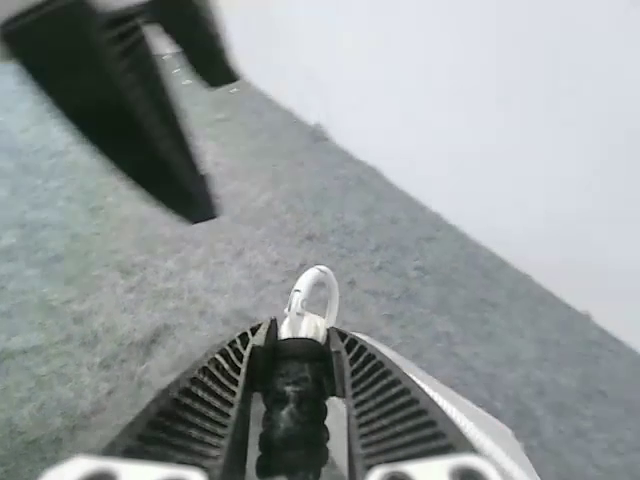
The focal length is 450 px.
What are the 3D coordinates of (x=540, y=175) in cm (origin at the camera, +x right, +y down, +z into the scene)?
(21.7, -6.7, 46.8)

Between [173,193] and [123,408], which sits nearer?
[173,193]

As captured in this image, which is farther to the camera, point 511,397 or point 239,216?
point 239,216

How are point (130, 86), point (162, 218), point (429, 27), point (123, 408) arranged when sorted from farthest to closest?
point (429, 27), point (162, 218), point (123, 408), point (130, 86)

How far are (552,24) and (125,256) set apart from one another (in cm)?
43.0

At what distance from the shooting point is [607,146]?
16.55 inches

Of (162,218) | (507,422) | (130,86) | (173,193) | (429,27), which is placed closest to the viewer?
(130,86)

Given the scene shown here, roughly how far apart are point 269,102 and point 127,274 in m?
0.396

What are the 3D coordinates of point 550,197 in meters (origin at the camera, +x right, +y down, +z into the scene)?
(0.228, -0.045, 0.468)

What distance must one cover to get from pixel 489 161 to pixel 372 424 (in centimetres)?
46.0

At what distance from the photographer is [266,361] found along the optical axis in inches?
4.48

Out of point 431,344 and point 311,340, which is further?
point 431,344

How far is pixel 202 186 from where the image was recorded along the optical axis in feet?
0.463

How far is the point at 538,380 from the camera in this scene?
1.269ft

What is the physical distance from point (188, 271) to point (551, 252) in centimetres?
37.2

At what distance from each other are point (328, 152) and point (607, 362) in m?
0.391

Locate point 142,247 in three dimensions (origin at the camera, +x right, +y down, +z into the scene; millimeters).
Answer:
(-156, 6, 376)

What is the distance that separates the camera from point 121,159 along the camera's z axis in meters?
0.123

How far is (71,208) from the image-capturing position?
39.1 centimetres

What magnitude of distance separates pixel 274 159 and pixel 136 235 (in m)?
0.209

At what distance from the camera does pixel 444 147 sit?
1.732ft

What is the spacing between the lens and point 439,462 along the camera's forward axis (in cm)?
7.6

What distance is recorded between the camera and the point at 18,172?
407 millimetres
